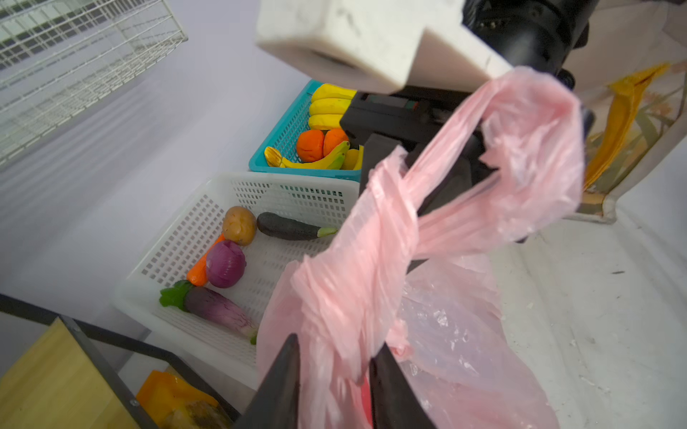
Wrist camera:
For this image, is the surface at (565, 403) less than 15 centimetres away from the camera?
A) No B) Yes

A) No

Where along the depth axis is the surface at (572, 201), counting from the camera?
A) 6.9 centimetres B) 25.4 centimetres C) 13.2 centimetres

A) 6.9 centimetres

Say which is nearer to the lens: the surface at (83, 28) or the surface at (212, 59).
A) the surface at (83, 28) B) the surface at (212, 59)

A) the surface at (83, 28)

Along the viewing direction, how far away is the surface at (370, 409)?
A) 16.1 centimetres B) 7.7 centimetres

B) 7.7 centimetres

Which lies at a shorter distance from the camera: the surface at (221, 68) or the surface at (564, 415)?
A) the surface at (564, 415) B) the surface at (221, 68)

A) the surface at (564, 415)

